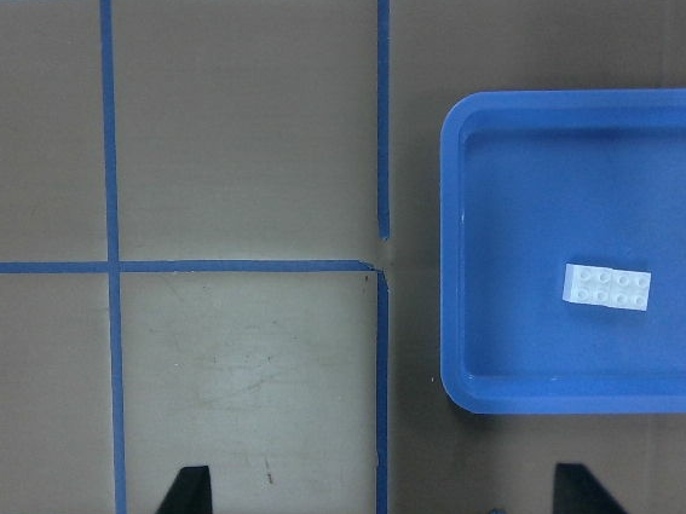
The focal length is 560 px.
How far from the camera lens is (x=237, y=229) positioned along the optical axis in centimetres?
50.0

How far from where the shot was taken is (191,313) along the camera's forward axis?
505mm

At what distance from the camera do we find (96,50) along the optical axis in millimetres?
496

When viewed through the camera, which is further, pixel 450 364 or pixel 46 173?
pixel 46 173

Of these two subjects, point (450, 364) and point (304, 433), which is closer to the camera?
point (450, 364)

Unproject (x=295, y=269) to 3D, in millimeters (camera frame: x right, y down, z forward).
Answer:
(-42, 11, 500)

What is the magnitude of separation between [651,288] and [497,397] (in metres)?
0.168

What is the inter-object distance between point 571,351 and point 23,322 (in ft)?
1.622

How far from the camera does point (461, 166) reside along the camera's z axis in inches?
19.23

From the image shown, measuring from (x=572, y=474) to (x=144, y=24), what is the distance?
0.497 m

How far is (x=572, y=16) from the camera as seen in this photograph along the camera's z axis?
483 millimetres

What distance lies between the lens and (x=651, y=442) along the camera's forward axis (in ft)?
1.635

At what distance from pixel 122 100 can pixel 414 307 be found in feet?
1.037

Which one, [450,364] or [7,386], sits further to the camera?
[7,386]

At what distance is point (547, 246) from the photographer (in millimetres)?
491

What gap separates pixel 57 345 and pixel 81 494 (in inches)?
5.56

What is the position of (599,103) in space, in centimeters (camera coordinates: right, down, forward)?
(20.6, -12.3, 45.3)

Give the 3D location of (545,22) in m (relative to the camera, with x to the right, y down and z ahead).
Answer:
(0.173, -0.201, 0.484)

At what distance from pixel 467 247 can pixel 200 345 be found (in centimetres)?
25.5

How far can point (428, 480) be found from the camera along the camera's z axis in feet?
1.661

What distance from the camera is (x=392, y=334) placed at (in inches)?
19.70
